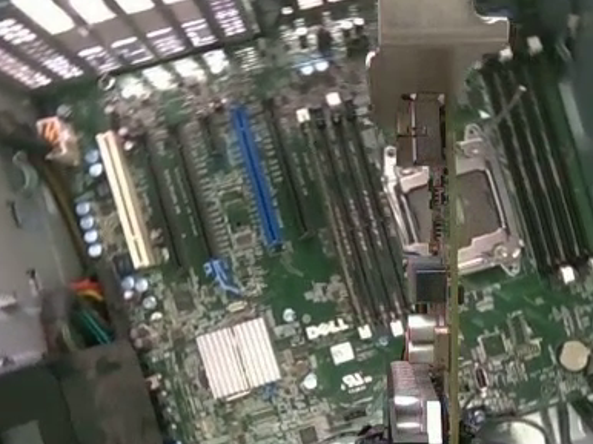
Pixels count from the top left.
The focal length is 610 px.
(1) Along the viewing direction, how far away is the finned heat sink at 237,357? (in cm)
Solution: From the viewpoint of this photo, the finned heat sink at 237,357 is 37.9 centimeters away.
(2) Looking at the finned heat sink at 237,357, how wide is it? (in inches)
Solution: A gripper closing on the finned heat sink at 237,357 needs an opening of about 1.7 inches.
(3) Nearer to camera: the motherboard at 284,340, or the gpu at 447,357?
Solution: Looking at the motherboard at 284,340 and the gpu at 447,357, the camera sits closer to the gpu.
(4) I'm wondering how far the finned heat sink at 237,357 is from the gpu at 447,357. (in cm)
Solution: The direct distance between the gpu at 447,357 and the finned heat sink at 237,357 works out to 26.4 centimeters.
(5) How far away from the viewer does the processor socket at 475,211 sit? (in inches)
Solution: The depth of the processor socket at 475,211 is 15.6 inches.
